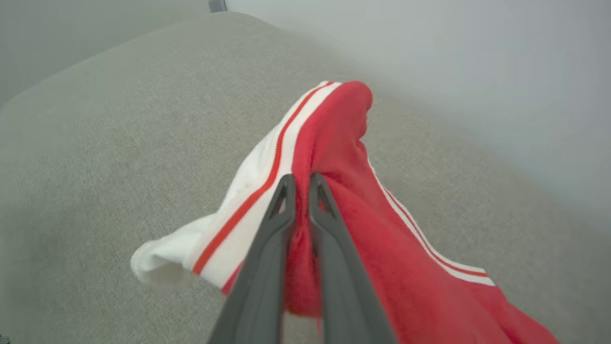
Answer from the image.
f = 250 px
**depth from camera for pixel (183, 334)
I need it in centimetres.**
Approx. 18.8 cm

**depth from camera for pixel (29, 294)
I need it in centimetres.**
Approx. 21.6 cm

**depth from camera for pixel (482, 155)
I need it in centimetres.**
Approx. 30.3 cm

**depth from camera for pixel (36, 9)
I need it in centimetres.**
Approx. 55.5 cm

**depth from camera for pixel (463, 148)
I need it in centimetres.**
Approx. 30.7 cm

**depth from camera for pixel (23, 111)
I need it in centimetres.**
Approx. 35.1 cm

